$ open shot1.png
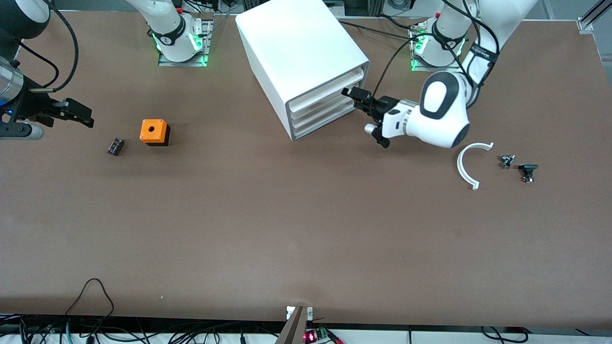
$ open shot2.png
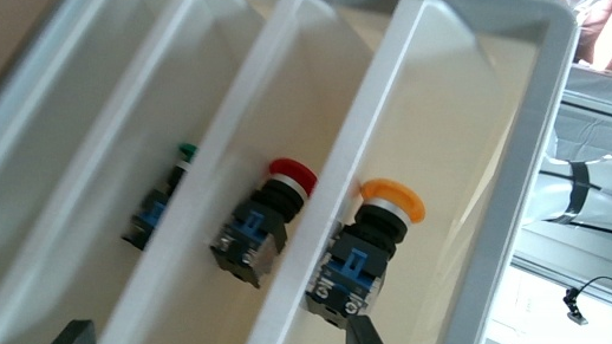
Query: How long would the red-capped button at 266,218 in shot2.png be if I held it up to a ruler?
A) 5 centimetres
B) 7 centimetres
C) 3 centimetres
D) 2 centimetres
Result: B) 7 centimetres
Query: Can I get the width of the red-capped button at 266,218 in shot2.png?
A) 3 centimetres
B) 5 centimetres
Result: A) 3 centimetres
